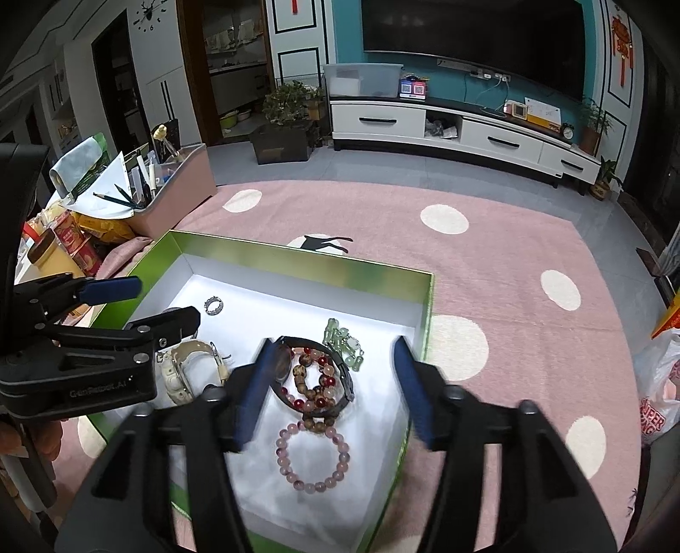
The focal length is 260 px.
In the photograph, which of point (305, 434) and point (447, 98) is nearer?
point (305, 434)

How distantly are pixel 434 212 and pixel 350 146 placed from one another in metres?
1.51

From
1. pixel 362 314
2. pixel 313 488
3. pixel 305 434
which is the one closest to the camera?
pixel 313 488

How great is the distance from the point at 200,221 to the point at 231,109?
118.64 inches

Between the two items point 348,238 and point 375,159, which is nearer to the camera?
point 348,238

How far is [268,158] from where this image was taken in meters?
1.59

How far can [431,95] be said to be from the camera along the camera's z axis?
1.44m

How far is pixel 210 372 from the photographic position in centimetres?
20.9

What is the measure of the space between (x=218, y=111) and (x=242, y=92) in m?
0.56

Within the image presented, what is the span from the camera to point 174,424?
6.1 cm

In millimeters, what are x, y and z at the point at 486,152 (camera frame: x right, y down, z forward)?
(977, -800, 1357)

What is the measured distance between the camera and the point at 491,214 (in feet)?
1.15

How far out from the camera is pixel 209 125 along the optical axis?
209.3 cm

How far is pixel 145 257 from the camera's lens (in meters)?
0.22

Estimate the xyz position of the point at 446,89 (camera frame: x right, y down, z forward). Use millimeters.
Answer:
(775, -1313, 1375)

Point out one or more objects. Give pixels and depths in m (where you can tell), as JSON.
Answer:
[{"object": "green box", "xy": [427, 306], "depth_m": 0.168}, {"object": "plastic bag", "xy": [659, 392]}, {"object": "small ring", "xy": [213, 304]}, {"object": "pink bead bracelet", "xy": [314, 456]}, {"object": "cream watch", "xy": [178, 374], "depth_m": 0.170}, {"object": "beaded bracelets", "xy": [312, 390]}]

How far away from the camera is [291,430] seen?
0.17m

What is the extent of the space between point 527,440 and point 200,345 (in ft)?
0.79
